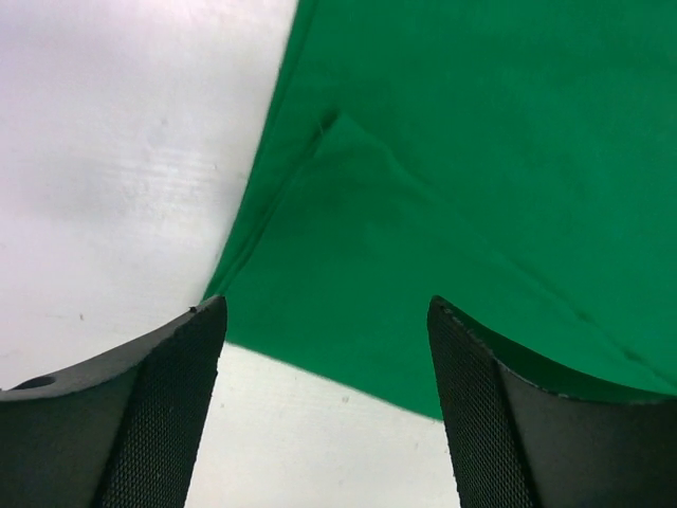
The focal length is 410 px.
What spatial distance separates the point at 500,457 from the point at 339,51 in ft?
0.522

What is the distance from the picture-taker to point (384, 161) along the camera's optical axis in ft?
0.639

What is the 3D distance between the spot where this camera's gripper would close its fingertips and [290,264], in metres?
0.067

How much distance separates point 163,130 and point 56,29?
0.165 ft

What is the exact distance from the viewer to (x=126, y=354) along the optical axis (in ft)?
0.304

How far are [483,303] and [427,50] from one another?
13.6cm

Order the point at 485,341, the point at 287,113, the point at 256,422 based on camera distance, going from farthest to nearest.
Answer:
the point at 256,422 > the point at 287,113 > the point at 485,341

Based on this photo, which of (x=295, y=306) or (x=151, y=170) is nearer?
(x=151, y=170)

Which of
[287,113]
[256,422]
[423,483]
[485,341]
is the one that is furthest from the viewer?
[423,483]

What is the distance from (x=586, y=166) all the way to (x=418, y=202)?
8.9 centimetres

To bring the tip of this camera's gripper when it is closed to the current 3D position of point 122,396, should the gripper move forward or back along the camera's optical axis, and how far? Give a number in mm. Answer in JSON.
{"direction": "back", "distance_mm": 69}

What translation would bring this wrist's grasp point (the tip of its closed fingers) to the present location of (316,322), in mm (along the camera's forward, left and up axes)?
(76, 7, -11)

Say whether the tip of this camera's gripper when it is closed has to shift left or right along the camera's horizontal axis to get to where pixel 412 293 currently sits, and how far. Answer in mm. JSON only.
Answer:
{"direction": "right", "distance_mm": 45}

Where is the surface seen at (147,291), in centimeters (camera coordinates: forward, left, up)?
(20.6, 9.9, -1.7)

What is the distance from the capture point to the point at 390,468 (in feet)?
0.927

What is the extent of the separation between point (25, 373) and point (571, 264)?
30.3 centimetres

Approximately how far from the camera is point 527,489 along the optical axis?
0.233ft

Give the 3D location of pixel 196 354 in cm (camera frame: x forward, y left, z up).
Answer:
(11.7, 4.3, -2.8)

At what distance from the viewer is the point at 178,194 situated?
0.188 meters

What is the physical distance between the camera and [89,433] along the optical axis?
69mm

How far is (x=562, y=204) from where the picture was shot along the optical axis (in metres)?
0.216

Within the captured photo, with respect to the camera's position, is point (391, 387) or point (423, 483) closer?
point (391, 387)

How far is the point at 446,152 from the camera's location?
0.646 ft

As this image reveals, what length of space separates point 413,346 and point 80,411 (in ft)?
0.633

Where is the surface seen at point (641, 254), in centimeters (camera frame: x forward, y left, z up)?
(23.4, -17.0, 0.2)

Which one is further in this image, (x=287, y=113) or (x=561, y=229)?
(x=561, y=229)

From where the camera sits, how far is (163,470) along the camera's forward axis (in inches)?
3.86
